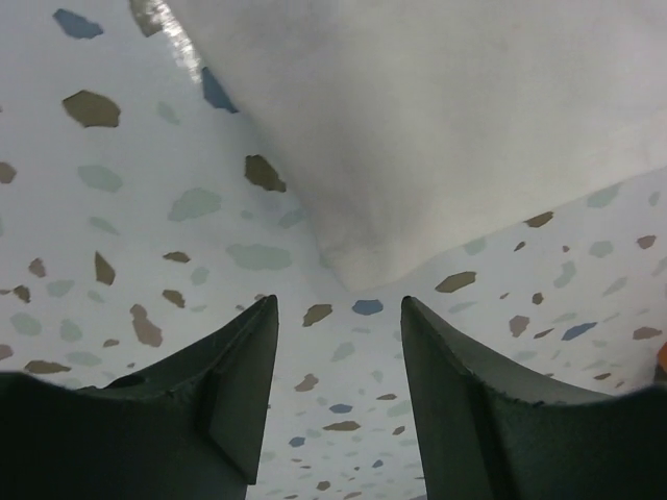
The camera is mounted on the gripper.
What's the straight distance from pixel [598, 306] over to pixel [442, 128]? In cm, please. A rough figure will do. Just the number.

16

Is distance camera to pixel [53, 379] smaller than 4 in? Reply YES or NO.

NO

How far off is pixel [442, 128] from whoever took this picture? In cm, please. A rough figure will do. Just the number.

15

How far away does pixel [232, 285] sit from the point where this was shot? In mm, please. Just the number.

186

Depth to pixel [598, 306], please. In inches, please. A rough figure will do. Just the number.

9

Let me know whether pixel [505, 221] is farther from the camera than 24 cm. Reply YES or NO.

NO

